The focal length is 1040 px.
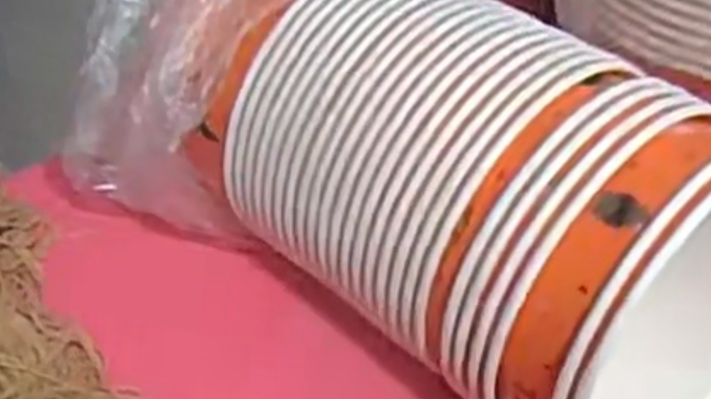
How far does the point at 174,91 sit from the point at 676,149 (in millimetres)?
239

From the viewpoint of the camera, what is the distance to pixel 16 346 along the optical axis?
456 millimetres

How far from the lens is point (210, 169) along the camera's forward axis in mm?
560

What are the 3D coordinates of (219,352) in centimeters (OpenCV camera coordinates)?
(-7.1, 8.0, 54.0)

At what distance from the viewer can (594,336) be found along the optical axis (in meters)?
0.407

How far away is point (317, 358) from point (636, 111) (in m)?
0.199

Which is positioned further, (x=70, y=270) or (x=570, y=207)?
(x=70, y=270)

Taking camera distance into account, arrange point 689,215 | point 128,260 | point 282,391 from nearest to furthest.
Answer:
point 689,215 < point 282,391 < point 128,260

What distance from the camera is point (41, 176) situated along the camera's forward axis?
25.09 inches

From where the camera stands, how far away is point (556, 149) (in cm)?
43.8

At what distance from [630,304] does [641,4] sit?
19.9 cm

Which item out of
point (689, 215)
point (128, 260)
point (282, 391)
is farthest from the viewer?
point (128, 260)

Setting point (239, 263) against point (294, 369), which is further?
point (239, 263)

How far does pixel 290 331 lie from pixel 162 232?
10.4cm

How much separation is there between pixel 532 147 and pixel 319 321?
0.575 feet

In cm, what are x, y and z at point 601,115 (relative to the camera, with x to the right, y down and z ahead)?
(9.9, -3.4, 44.7)

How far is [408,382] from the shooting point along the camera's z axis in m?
0.526

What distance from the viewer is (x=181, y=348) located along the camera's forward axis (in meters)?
0.537

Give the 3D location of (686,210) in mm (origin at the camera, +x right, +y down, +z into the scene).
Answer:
(120, 4, 403)

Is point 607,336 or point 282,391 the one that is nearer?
point 607,336

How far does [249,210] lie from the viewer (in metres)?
0.536

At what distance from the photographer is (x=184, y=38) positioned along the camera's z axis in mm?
536
